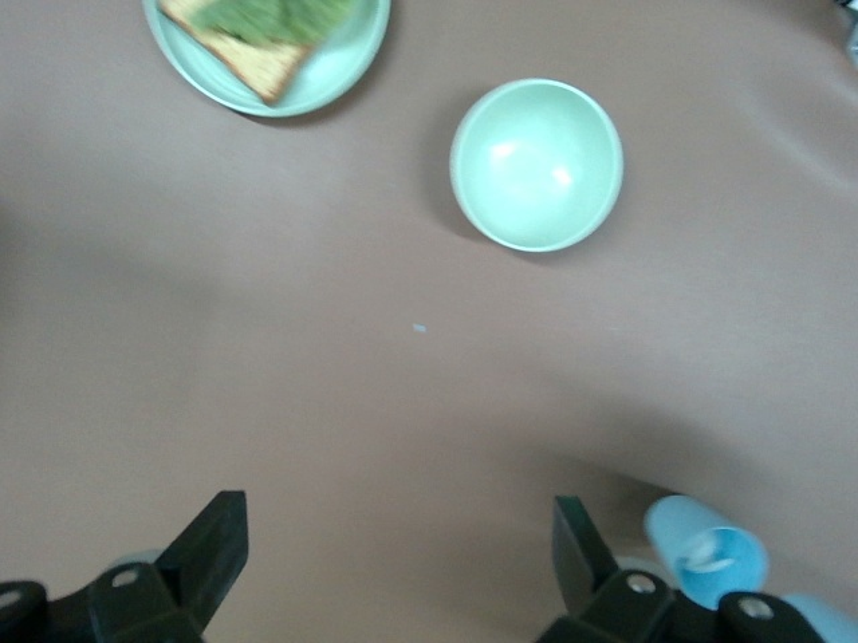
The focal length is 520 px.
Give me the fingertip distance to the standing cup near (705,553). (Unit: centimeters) 39.1
